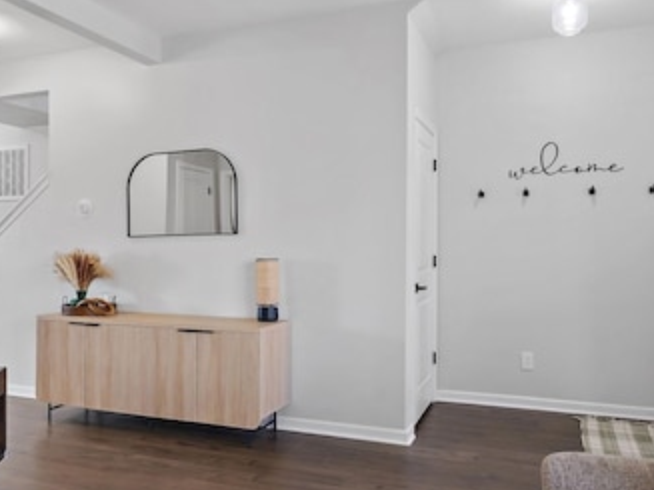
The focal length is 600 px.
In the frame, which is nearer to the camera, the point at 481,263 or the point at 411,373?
the point at 411,373

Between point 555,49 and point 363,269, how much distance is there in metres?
2.17

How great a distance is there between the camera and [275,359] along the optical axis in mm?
3802

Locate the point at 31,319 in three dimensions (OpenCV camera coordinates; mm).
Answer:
(-2401, 598, 4811)

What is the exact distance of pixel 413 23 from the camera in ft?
12.7

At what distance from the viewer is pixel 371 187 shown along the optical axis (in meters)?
3.84

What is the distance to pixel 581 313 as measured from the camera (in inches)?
172

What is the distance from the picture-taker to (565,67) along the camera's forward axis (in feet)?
14.4

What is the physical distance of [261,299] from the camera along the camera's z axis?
13.0ft

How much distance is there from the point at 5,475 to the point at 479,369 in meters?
3.21

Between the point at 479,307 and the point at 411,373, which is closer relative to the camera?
the point at 411,373

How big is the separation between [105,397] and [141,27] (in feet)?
8.24

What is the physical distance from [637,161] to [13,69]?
4876 mm

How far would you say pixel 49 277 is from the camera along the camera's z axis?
4733 millimetres

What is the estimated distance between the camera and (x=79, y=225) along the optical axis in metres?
4.62

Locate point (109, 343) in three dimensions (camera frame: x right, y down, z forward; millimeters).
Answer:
(-1439, 644, 3930)

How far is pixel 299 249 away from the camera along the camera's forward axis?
4023mm

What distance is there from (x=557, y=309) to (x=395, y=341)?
4.58 ft

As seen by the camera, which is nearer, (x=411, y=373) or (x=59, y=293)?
(x=411, y=373)

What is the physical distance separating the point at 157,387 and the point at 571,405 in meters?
2.89

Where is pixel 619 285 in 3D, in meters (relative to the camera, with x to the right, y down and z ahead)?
(2.03, 0.28, 4.29)
